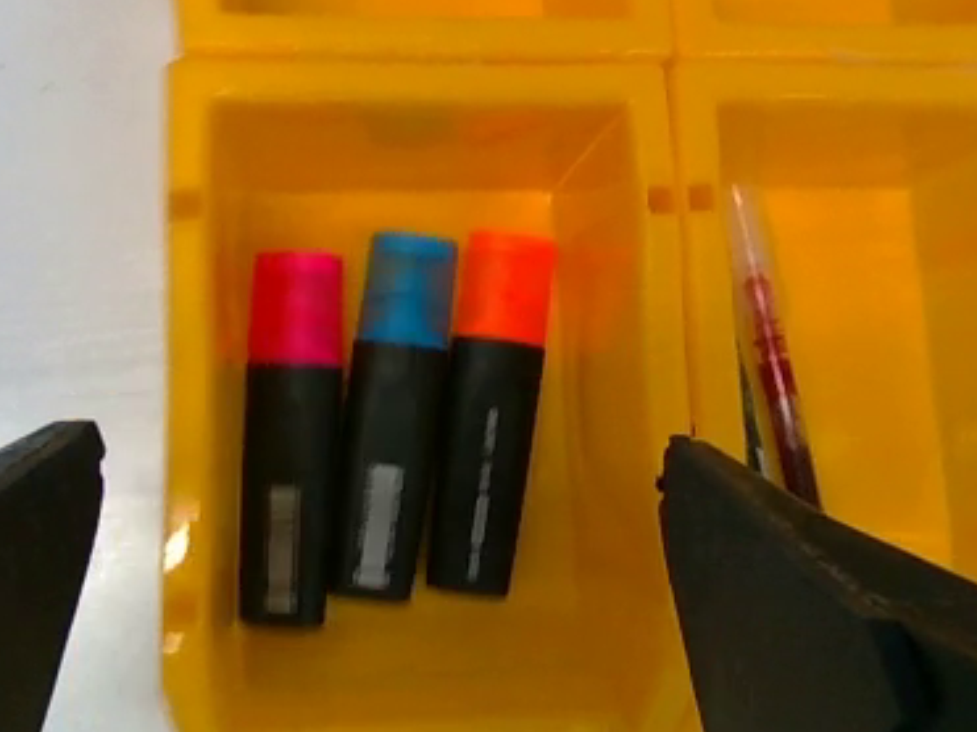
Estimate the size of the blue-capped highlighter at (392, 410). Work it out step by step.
Physical size ≈ 10.2 cm
Edges: (370, 595), (415, 234)
Size in the image = √((415 − 370)² + (595 − 234)²) = 364 px
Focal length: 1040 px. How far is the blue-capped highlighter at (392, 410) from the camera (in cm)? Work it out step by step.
Distance from the camera = focal length × physical size / size in the image = 1040 × 10.2 / 364 = 29.1 cm
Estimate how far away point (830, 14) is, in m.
0.343
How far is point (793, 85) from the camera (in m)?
0.253
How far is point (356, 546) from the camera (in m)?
0.286
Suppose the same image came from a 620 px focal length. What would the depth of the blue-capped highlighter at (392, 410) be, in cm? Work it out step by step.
Distance from the camera = focal length × physical size / size in the image = 620 × 10.2 / 364 = 17.4 cm
